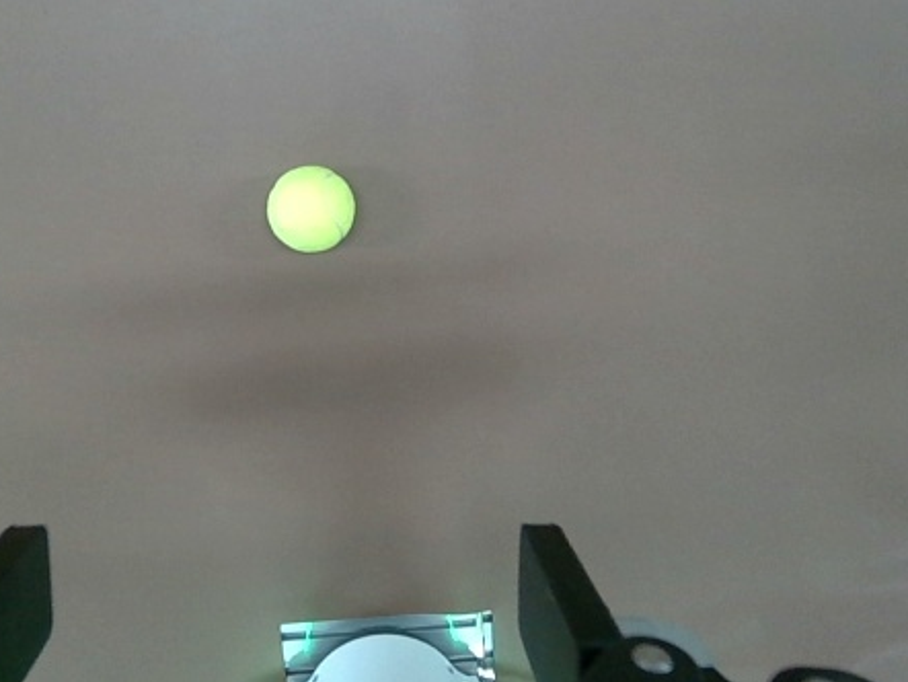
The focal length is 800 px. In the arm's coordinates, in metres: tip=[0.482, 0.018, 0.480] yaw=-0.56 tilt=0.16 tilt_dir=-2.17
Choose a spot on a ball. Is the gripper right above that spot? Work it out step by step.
Ball: pixel (313, 210)
Spot straight below the gripper: (326, 172)
Gap right in the image ≈ -0.010 m
Gap up in the image ≈ -0.025 m
Image right, in the arm's axes = (cos(yaw), sin(yaw)) = (cos(-0.56), sin(-0.56)) = (0.847, -0.531)
Image up, in the arm's axes = (-sin(yaw), cos(yaw)) = (0.531, 0.847)
Move = gap right * image right + gap up * image up = -0.010 * (0.847, -0.531) + (-0.025) * (0.531, 0.847) = (-0.022, -0.016) m
Goal = tip + move = (0.482, 0.018) + (-0.022, -0.016) = (0.460, 0.002) m
Length of the move = sqrt((-0.022)^2 + (-0.016)^2) = 0.027 m
Lined up (within 0.02 m)? 0.027 >= 0.02, so no
